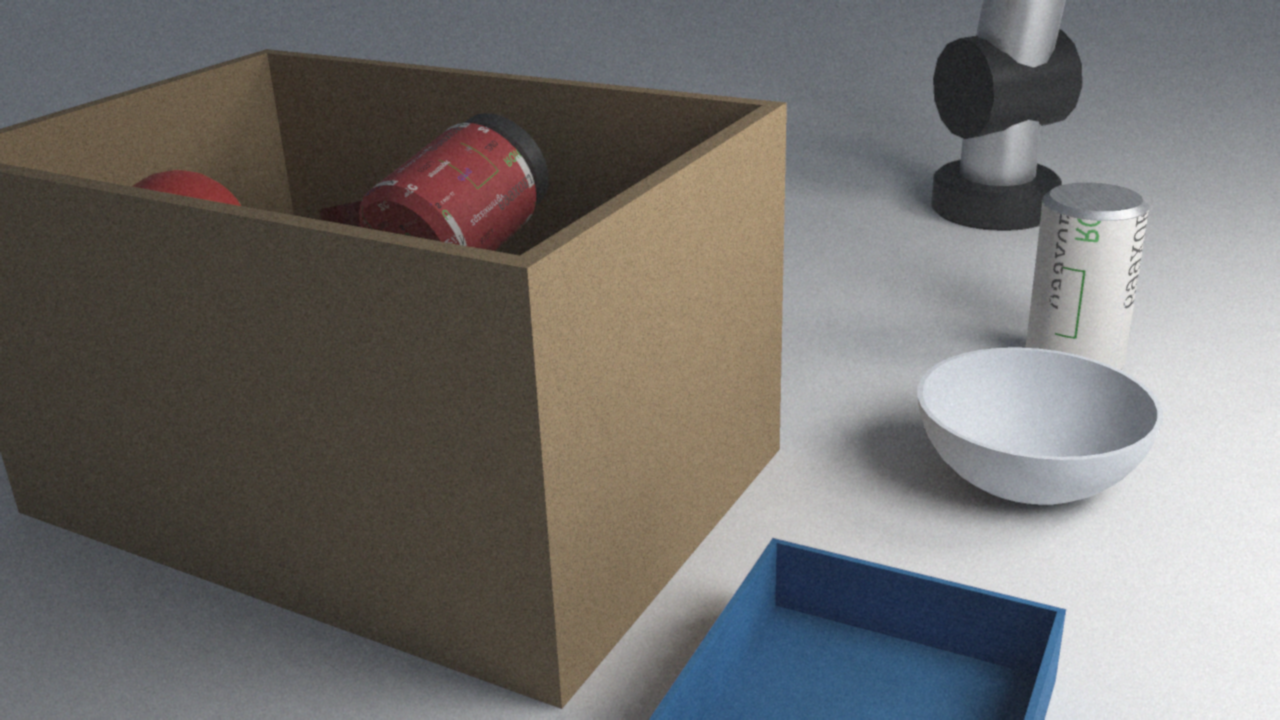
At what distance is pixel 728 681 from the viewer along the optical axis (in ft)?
1.924

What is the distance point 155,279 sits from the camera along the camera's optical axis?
0.591 meters

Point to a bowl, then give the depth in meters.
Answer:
[1037,422], 0.776 meters

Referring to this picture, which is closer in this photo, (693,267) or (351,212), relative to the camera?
(693,267)

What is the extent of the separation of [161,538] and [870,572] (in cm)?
38.0

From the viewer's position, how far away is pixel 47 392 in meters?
0.676

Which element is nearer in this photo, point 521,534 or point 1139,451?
point 521,534

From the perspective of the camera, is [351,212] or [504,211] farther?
[351,212]

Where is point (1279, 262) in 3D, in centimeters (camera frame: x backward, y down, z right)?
(-102.1, -8.0, 52.3)

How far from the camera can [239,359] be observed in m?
0.586

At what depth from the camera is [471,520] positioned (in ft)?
1.818

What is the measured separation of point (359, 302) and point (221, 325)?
91 mm

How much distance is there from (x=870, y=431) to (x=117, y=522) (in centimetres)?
45.2

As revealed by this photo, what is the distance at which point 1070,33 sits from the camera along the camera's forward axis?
1798 millimetres

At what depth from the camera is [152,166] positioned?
2.531 feet

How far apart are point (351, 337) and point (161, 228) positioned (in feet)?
0.366

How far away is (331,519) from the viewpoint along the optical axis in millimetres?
602

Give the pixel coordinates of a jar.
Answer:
(463, 186)

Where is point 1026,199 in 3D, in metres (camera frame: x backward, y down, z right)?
(-1.089, -0.140, 0.337)
